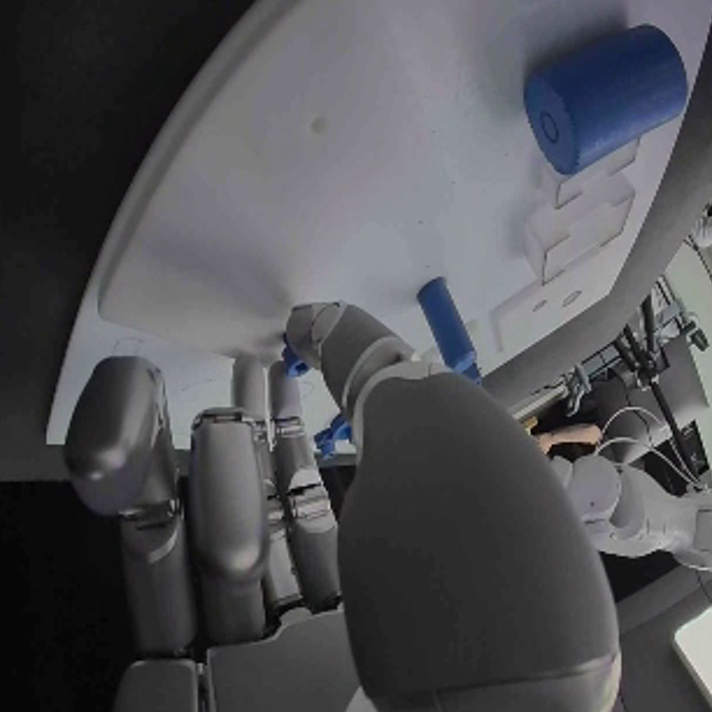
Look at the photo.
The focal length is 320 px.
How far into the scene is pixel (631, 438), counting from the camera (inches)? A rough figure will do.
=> about 43 in
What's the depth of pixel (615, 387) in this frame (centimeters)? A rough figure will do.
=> about 119 cm
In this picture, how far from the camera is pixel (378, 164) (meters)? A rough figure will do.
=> about 0.10 m
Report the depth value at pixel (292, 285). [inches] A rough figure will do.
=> about 5 in
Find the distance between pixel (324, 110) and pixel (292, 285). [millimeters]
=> about 57 mm
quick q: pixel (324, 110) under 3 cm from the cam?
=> no
